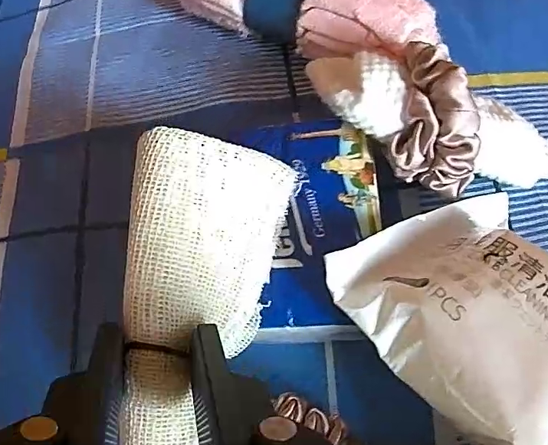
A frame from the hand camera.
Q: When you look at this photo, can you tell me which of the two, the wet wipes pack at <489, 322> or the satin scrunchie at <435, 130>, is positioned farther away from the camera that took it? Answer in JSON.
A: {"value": "satin scrunchie"}
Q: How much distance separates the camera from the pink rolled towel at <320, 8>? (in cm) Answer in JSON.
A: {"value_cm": 18}
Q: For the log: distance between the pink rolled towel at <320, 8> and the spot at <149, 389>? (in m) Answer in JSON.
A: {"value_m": 0.16}
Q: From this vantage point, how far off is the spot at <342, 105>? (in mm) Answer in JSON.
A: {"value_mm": 155}
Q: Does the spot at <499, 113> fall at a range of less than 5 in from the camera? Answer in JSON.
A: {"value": false}
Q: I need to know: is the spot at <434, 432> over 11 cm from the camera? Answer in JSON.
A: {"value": true}
